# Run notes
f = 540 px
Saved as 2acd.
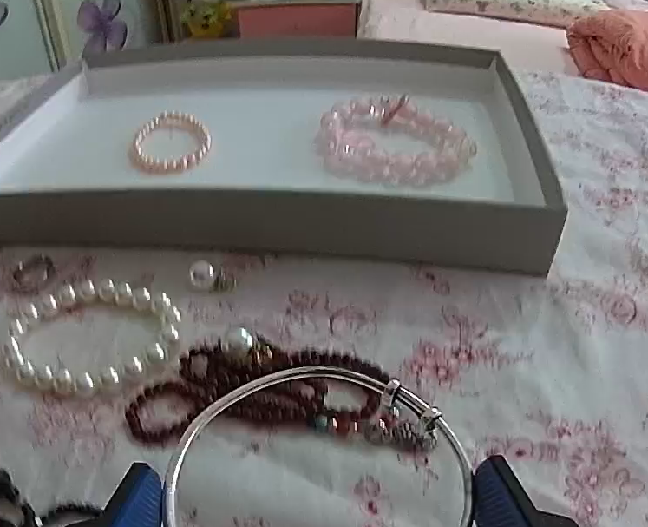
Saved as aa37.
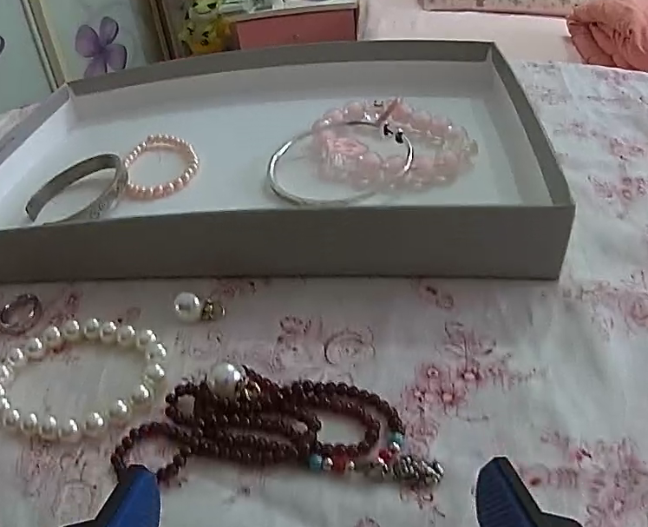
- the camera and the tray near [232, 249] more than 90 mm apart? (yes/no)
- yes
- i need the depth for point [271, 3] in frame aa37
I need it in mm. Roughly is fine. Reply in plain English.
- The camera is 1847 mm from point [271, 3] in frame aa37.
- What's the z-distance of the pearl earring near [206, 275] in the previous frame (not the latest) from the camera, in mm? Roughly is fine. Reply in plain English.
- Roughly 213 mm.
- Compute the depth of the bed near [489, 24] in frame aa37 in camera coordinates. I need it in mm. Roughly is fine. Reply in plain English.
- Roughly 1442 mm from the viewpoint.
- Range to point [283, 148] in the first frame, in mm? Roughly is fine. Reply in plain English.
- About 303 mm.
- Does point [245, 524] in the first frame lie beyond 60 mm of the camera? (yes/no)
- yes
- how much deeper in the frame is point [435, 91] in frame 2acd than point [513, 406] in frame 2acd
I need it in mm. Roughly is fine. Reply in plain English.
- Roughly 192 mm.
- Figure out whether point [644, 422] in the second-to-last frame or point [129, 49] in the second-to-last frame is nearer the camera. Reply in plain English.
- Point [644, 422] in the second-to-last frame.
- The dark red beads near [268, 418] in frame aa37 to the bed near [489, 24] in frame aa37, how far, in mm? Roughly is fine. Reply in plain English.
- Around 1580 mm.
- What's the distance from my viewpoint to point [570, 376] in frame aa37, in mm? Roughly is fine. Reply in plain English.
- 163 mm from the camera.
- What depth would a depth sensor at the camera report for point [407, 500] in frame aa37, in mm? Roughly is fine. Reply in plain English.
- That's 138 mm.
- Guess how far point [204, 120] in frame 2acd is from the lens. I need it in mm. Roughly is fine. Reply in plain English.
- 338 mm from the camera.
